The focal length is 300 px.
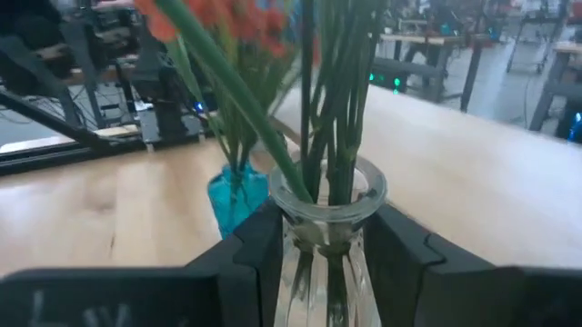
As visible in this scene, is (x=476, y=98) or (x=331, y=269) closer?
(x=331, y=269)

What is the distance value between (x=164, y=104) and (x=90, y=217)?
27.7 cm

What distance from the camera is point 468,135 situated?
0.261 meters

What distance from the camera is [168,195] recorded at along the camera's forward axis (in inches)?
17.87

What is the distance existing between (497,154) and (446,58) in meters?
3.148

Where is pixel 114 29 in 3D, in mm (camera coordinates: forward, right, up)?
(338, -203, 152)

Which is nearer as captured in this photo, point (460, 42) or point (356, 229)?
point (356, 229)

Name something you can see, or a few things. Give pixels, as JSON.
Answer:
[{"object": "clear glass vase", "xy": [326, 236]}]

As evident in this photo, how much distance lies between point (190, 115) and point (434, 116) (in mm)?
519

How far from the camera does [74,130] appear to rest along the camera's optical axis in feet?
1.766

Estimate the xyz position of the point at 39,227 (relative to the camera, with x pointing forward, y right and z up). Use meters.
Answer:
(0.389, -0.333, -0.088)

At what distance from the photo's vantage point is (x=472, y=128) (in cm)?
27.7

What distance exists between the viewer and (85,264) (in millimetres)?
329

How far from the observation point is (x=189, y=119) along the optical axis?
655 mm

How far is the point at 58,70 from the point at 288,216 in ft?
1.076

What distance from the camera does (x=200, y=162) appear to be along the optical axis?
553 mm

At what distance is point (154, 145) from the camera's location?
0.596 metres
